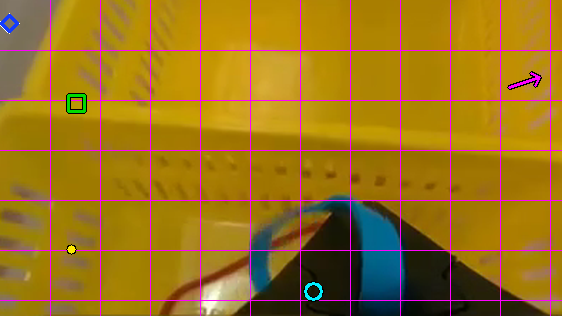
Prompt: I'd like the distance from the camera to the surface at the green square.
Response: Estimated at 12.3 centimetres.

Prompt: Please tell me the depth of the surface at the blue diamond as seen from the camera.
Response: I'd estimate 21.6 centimetres.

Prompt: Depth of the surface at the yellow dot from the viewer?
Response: 15.0 centimetres.

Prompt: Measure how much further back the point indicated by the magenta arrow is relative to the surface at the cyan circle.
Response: Roughly 6.7 centimetres farther from the camera.

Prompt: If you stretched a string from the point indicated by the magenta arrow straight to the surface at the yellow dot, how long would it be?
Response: Best guess: 15.4 centimetres.

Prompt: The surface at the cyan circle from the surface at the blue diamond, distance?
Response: Close to 21.3 centimetres.

